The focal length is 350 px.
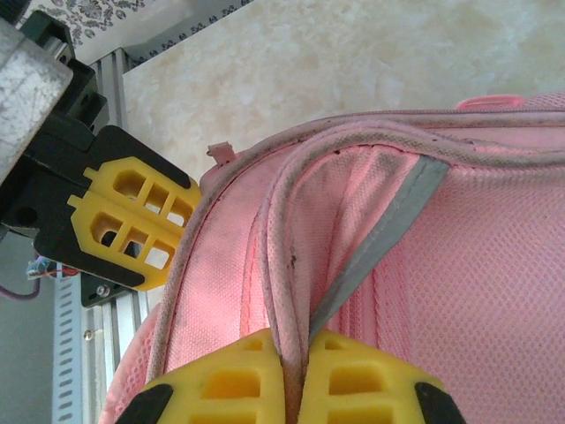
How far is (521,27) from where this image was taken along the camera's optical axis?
34.2cm

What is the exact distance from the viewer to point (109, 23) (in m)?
0.529

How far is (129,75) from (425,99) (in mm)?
434

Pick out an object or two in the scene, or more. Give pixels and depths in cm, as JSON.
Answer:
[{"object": "bag", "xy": [459, 266], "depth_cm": 17.1}]

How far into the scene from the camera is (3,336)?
0.424 m

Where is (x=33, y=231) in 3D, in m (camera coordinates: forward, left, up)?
(0.118, 0.085, -0.006)

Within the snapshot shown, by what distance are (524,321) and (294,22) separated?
43.2 cm

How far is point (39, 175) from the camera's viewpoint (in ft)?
0.386

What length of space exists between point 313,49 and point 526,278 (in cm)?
35.7

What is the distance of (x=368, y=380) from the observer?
70 millimetres

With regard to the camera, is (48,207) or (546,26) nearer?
(48,207)

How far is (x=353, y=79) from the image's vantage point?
15.27 inches

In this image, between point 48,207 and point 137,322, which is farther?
point 137,322

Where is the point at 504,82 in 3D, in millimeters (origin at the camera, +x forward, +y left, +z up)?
(328, -212, 127)

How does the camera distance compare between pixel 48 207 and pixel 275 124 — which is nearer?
pixel 48 207

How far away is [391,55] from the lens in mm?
383

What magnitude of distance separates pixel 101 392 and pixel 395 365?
0.380 meters

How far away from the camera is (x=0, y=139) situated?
100 millimetres
